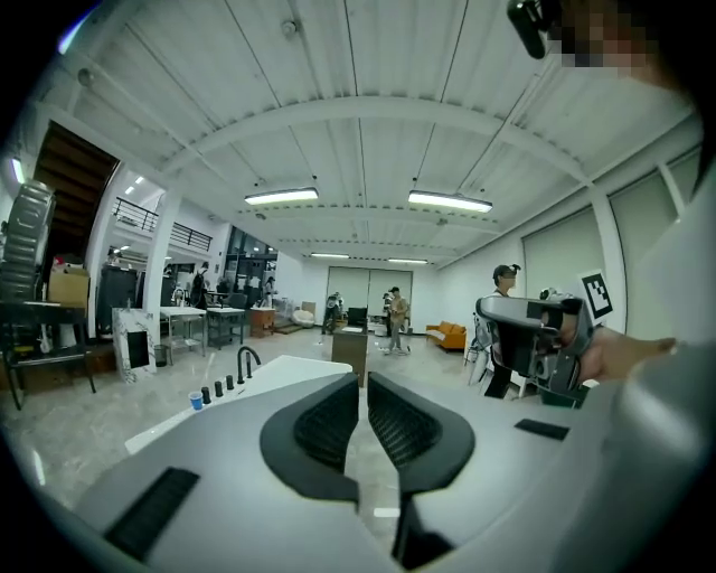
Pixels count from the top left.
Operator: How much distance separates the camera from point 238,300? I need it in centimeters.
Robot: 415 centimeters
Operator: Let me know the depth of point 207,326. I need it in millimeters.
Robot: 2629 millimeters
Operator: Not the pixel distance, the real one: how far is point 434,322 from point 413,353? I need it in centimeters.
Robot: 185 centimeters
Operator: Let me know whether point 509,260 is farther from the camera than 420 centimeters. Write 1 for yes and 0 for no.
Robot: 0
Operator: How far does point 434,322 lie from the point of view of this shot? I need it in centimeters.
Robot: 533 centimeters
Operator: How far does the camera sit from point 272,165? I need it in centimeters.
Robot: 186 centimeters
